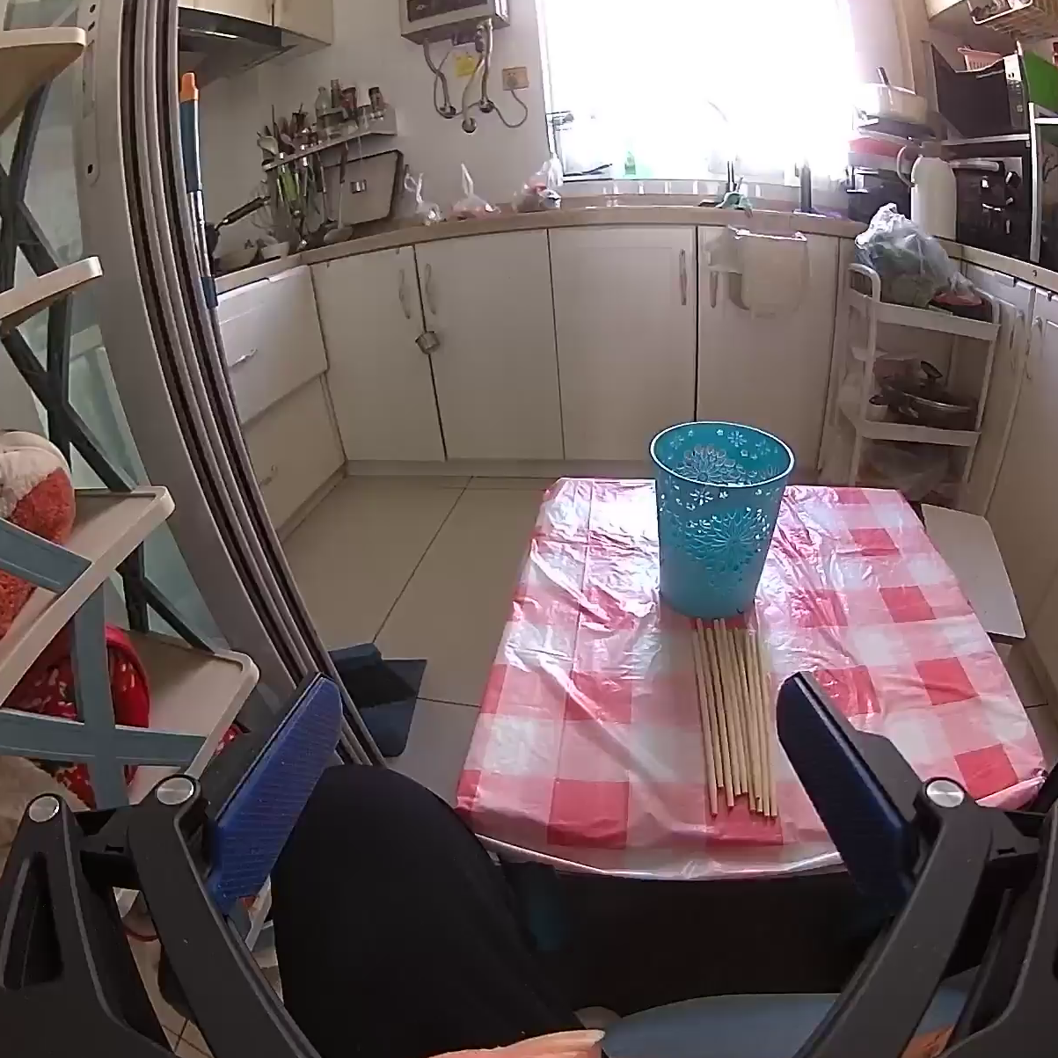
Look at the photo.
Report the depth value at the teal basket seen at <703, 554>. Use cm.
47.3 centimetres.
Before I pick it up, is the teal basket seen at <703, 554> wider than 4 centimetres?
Yes.
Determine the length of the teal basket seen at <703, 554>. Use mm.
194 millimetres.
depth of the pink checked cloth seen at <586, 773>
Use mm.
382 millimetres.
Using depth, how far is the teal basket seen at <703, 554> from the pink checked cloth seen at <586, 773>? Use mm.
215 millimetres.
